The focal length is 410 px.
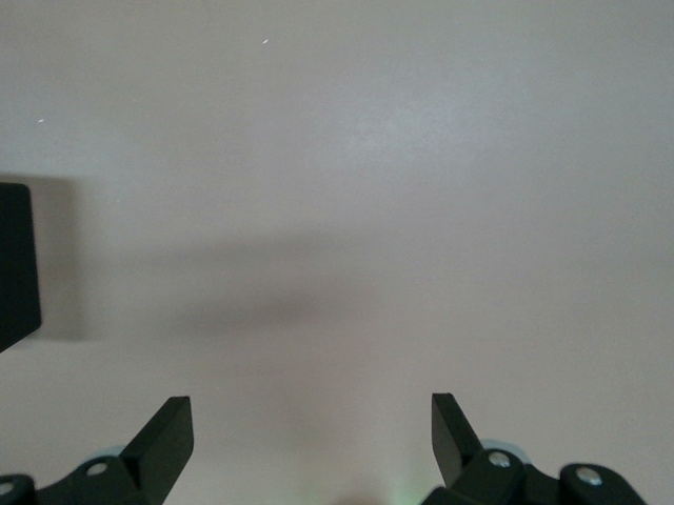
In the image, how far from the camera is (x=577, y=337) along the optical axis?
61.8 cm

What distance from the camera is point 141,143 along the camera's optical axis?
576 millimetres

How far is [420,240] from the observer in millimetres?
595

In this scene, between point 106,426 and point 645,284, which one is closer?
point 645,284

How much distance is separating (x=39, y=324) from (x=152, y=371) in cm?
18.6

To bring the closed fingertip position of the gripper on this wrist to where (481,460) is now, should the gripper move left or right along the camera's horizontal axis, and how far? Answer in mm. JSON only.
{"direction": "right", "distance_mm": 48}

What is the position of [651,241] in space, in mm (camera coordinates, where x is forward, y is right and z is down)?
(588, 454, -19)

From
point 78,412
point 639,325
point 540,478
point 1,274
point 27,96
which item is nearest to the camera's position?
point 540,478

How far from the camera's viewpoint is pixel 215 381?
2.112 feet

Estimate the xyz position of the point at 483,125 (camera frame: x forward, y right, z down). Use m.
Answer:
(0.563, 0.200, -0.179)

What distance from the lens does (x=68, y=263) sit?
61.1 centimetres

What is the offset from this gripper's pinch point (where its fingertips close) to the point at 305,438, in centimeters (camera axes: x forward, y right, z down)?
(49.7, -4.4, 24.0)

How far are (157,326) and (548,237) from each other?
23.74 inches

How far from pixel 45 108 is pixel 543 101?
695mm

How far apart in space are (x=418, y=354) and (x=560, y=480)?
541 mm

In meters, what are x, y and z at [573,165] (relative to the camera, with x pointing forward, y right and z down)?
(0.571, 0.330, -0.125)

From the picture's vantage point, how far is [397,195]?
584 mm

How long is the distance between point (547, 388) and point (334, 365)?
13.24 inches

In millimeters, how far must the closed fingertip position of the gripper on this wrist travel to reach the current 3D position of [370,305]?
456

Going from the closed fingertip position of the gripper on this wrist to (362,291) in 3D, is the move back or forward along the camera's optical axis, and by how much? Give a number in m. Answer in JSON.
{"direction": "forward", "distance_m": 0.448}

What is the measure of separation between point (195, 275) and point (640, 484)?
793 millimetres

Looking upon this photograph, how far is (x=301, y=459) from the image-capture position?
0.67m

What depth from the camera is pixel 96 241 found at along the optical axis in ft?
1.98

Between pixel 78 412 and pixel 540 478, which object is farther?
pixel 78 412

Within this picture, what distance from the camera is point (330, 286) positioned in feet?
2.00

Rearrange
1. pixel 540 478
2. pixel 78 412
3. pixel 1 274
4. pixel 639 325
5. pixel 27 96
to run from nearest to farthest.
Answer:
pixel 540 478, pixel 1 274, pixel 27 96, pixel 639 325, pixel 78 412

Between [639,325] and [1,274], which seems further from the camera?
[639,325]
